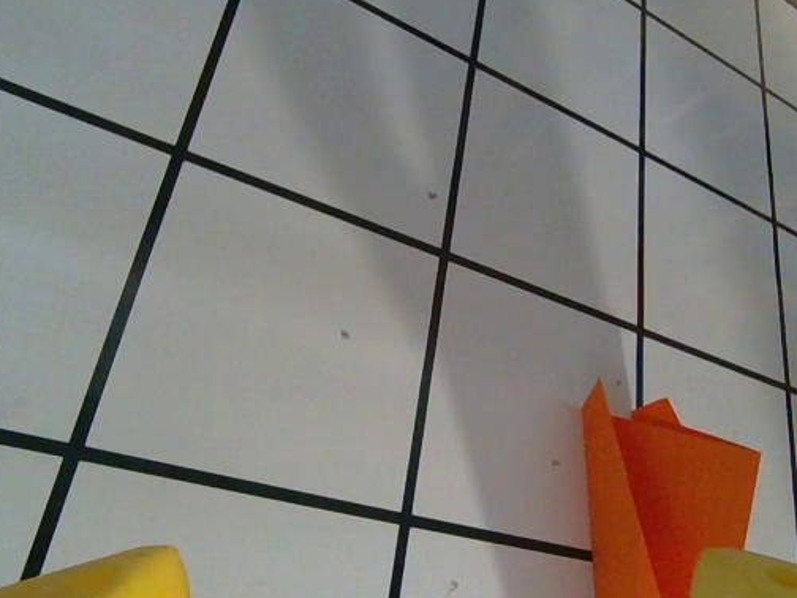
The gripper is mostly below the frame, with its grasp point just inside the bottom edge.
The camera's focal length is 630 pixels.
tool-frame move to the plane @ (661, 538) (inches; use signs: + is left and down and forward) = -3, 4, 4
